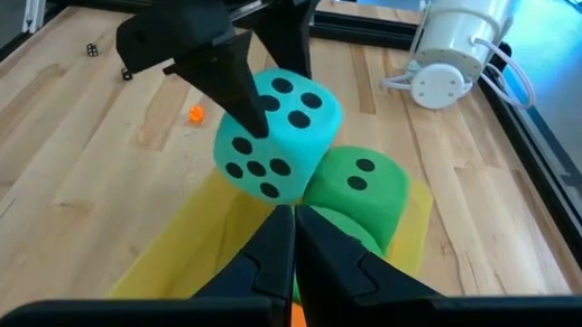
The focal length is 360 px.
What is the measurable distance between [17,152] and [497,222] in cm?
53.1

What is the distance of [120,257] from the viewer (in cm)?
31.8

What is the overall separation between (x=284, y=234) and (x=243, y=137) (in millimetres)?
186

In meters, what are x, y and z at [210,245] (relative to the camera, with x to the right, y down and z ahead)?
(-0.075, 0.076, 0.337)

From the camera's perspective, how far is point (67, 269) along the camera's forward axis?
0.302m

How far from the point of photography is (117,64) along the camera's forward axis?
0.524 m

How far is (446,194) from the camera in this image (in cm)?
43.4

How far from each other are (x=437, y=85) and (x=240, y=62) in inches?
15.12

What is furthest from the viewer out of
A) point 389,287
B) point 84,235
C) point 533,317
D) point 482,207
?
point 482,207

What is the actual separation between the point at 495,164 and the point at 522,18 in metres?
3.642

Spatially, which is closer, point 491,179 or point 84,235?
point 84,235

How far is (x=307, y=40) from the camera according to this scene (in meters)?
0.297

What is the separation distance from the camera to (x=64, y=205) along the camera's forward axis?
1.132 feet

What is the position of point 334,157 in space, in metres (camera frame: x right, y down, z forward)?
(0.033, -0.005, 0.286)

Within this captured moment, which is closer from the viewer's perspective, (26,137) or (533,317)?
(533,317)

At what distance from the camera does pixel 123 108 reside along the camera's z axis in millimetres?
459

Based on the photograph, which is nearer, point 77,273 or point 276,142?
point 276,142

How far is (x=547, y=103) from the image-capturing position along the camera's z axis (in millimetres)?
2416

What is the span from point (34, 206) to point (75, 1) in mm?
465

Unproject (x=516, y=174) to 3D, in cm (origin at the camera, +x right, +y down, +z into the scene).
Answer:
(27.9, 1.3, 47.5)

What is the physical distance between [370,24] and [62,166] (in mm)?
564

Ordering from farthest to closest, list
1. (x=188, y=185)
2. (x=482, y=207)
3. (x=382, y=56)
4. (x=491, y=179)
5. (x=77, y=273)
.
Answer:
(x=382, y=56) > (x=491, y=179) > (x=482, y=207) > (x=188, y=185) > (x=77, y=273)

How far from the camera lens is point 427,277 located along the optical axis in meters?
0.352
